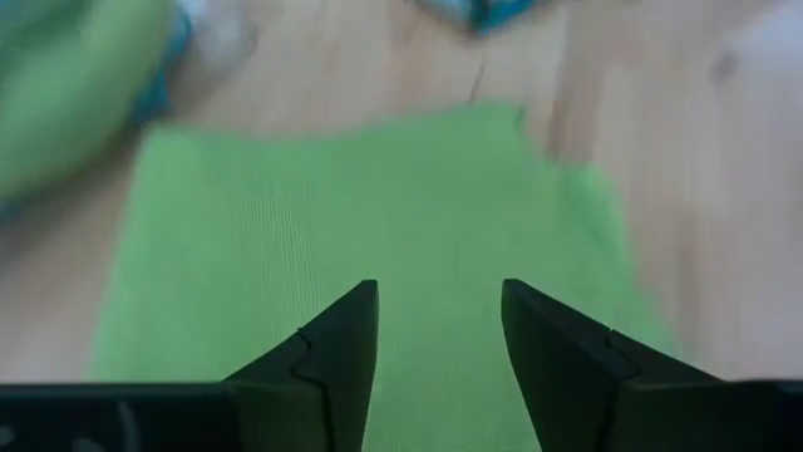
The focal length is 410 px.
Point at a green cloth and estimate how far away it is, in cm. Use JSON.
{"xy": [419, 202], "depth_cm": 20.0}
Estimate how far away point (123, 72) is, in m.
0.192
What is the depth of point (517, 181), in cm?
20.7
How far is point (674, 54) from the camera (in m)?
0.261
